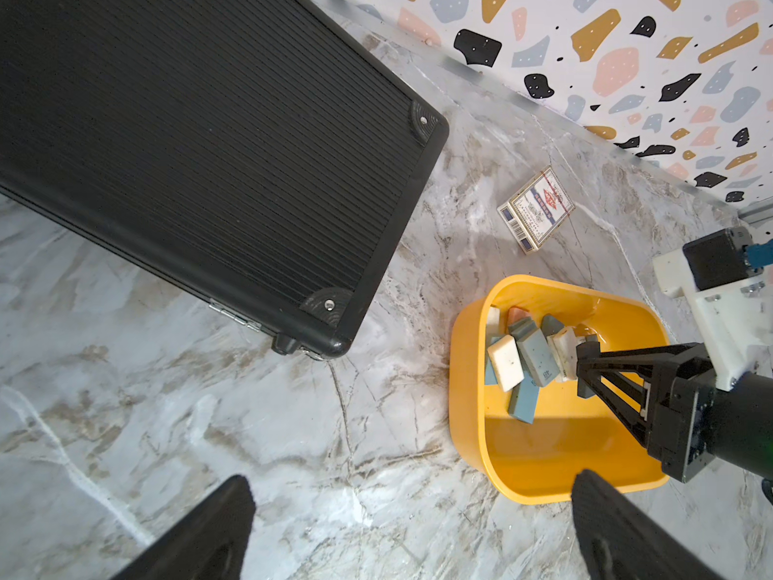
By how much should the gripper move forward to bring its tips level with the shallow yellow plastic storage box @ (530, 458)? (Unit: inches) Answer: approximately 6.2 in
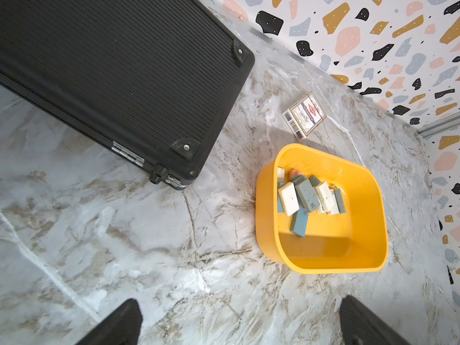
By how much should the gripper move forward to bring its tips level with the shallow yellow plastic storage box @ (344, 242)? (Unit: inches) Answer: approximately 9.5 in
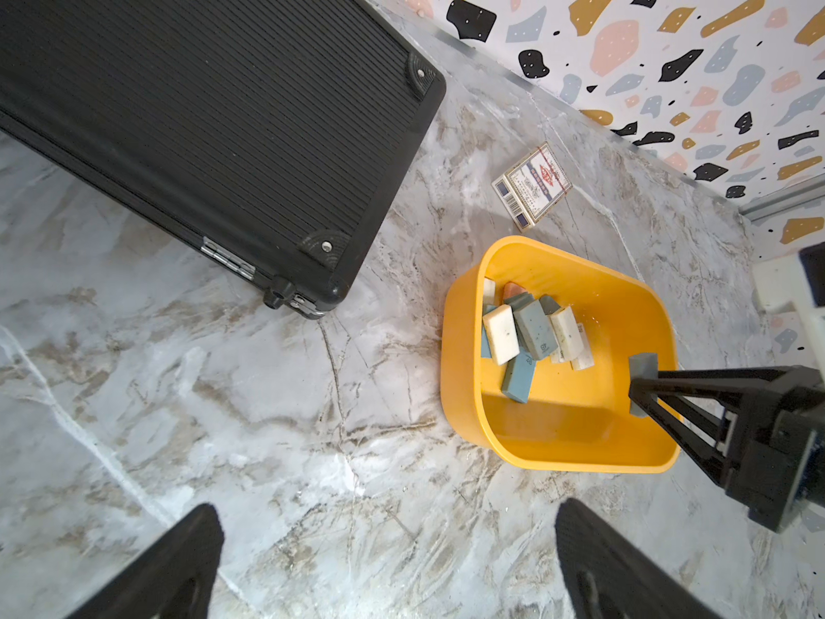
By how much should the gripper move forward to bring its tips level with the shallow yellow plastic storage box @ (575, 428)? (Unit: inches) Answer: approximately 8.0 in
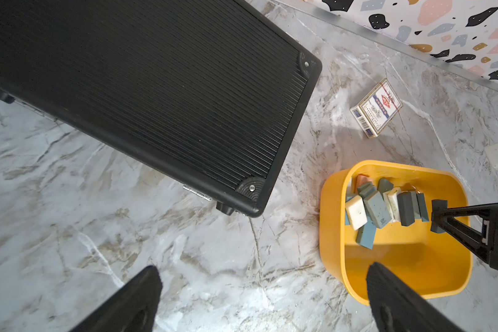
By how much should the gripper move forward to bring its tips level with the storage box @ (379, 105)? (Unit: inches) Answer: approximately 11.3 in
